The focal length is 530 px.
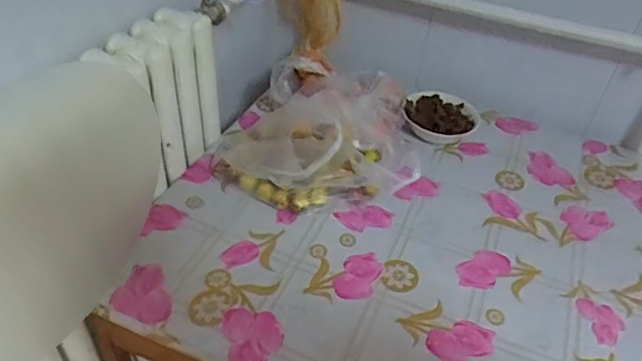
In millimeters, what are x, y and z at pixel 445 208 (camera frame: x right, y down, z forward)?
(219, 48, 936)

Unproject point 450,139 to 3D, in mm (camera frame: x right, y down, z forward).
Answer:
(254, -80, 1044)

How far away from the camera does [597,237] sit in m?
0.929

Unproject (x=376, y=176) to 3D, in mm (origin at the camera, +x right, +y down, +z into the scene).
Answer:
(92, -6, 887)

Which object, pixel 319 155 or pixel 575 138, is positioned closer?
pixel 319 155

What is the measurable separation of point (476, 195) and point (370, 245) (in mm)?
242

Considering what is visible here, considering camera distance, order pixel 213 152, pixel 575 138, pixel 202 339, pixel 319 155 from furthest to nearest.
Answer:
pixel 575 138 > pixel 213 152 > pixel 319 155 > pixel 202 339

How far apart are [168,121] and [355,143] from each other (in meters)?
0.326

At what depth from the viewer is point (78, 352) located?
0.896 meters

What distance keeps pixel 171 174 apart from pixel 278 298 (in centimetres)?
32.4

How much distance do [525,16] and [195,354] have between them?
2.818 feet

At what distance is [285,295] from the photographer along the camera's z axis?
2.547 feet

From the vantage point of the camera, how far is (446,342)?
0.743 meters

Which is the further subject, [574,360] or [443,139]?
[443,139]

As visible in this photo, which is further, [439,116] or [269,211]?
[439,116]

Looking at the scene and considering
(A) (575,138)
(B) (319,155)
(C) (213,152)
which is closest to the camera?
(B) (319,155)

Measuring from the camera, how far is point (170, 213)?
893 mm

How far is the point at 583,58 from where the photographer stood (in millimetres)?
1155

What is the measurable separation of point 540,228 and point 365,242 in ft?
1.028

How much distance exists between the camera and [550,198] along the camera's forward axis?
0.978 metres

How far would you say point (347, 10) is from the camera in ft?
4.667

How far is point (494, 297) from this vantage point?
0.807 m

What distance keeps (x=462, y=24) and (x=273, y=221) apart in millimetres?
634
